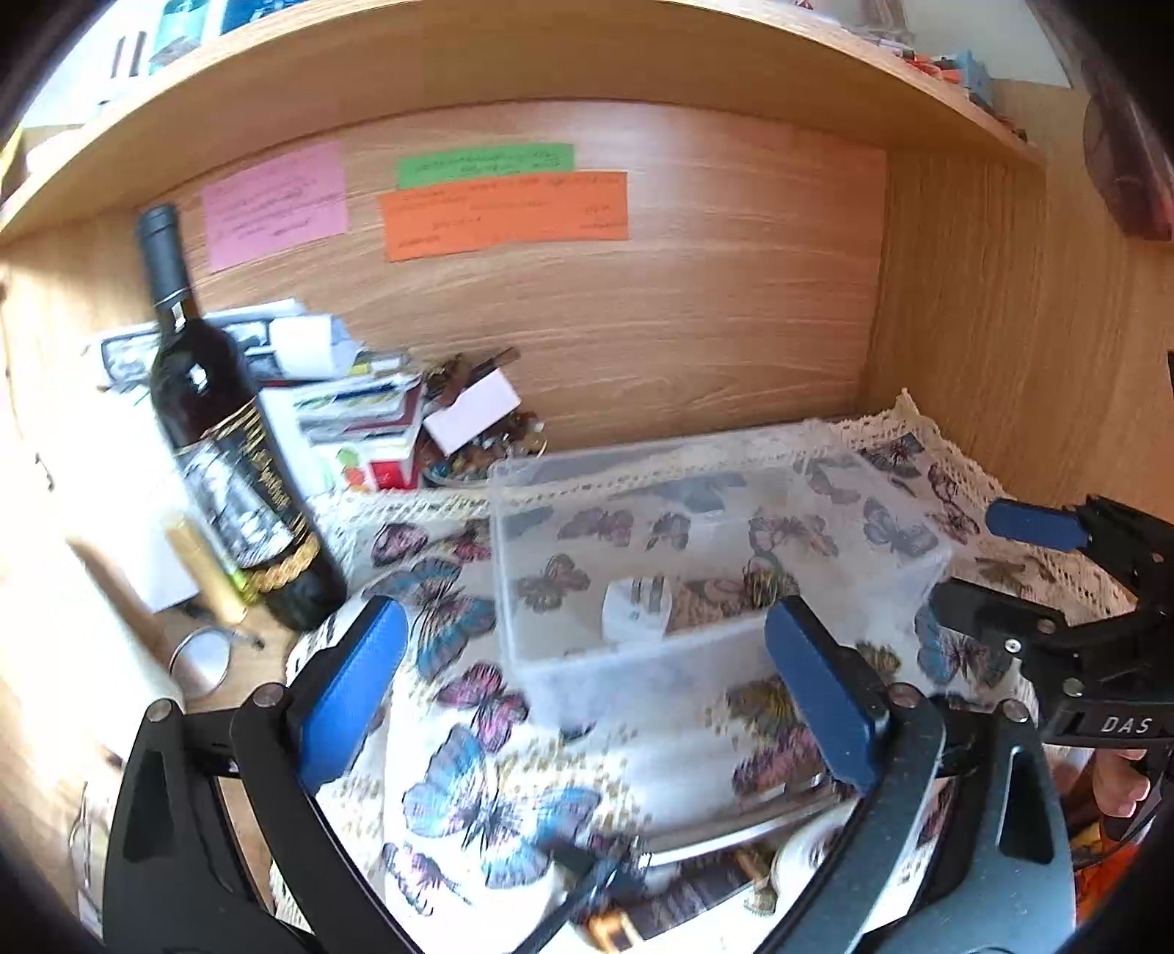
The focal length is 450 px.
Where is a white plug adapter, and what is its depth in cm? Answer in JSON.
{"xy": [637, 606], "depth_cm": 23.7}
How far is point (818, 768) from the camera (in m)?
0.17
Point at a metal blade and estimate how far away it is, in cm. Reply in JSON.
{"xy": [734, 830], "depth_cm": 15.3}
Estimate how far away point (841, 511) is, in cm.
33.9
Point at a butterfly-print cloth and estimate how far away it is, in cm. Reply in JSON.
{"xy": [485, 771], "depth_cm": 18.4}
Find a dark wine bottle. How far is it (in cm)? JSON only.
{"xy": [221, 441], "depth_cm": 18.0}
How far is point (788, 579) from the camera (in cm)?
28.5
